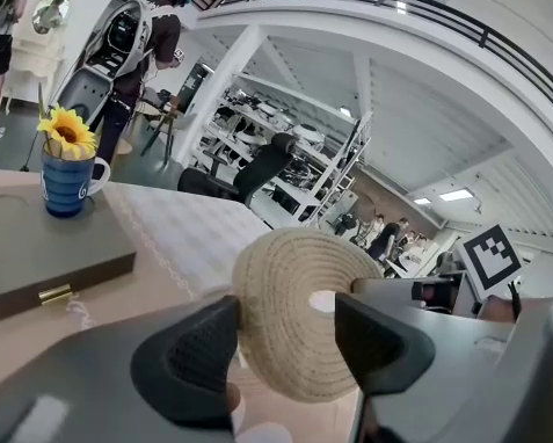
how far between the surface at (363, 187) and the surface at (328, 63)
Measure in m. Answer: approx. 3.458 meters
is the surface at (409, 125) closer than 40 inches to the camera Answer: no
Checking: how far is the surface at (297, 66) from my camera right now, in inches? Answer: approx. 106.2 inches
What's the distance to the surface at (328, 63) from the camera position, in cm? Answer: approx. 207.0 centimeters
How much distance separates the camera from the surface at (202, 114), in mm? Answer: approx. 2118 millimeters
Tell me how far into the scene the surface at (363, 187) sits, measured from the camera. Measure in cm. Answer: approx. 465.1 centimeters
